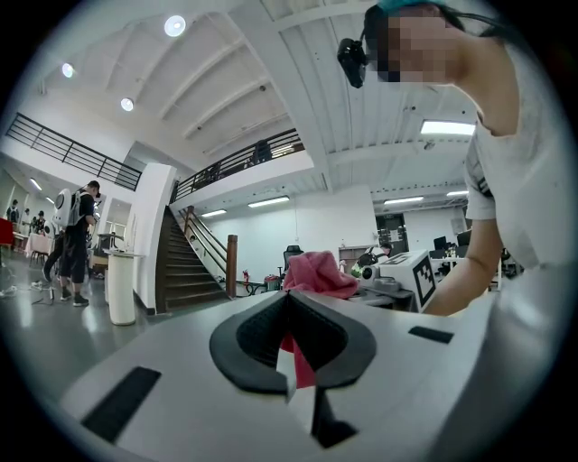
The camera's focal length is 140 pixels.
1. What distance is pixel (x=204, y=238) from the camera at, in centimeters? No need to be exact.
305 centimeters, roughly.
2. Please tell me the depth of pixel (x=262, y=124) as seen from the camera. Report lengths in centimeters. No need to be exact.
I'd say 343 centimeters.
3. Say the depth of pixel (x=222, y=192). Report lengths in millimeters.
The camera is 2925 millimeters from pixel (x=222, y=192).
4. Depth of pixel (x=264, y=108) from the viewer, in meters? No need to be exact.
I'd say 3.14 meters.
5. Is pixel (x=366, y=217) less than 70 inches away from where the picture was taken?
Nope.
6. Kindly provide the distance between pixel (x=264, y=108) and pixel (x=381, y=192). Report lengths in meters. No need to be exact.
Estimated: 4.17 meters.
